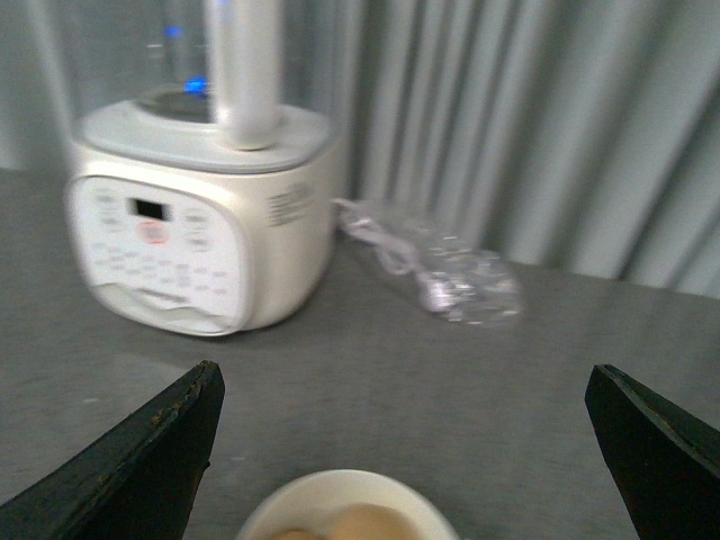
**Question:** What's the approach distance from the fingertips to the white bowl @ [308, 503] in centimetres?
**Answer:** Around 7.8 centimeters to go.

**Question:** Q: in the end effector's frame, how should the end effector translate to align with the white bowl in centimetres?
**Answer:** 3.8 centimeters left and 16.8 centimeters down, roughly.

